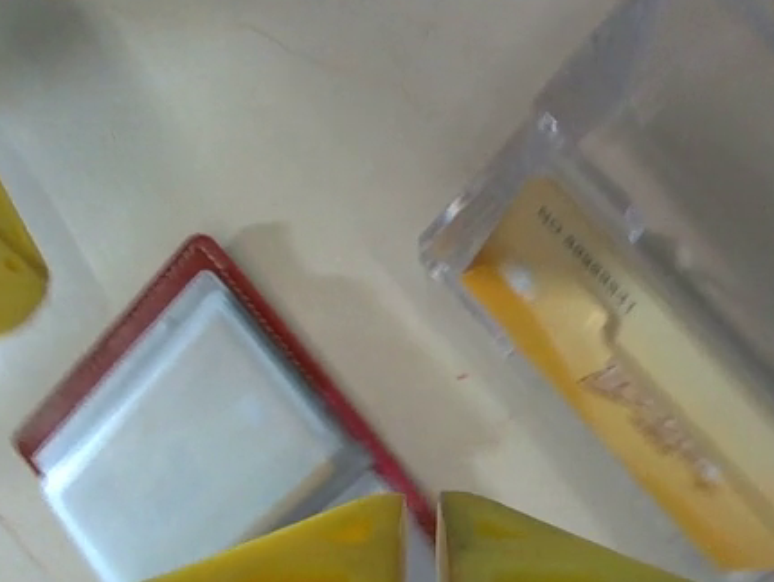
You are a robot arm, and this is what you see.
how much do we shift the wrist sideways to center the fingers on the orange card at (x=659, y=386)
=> To line the gripper up with the orange card at (x=659, y=386), it needs to move 4.4 centimeters right.
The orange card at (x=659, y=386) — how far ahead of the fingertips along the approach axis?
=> Along the tool axis, the orange card at (x=659, y=386) sits beyond the tool tip by 3.9 centimeters.
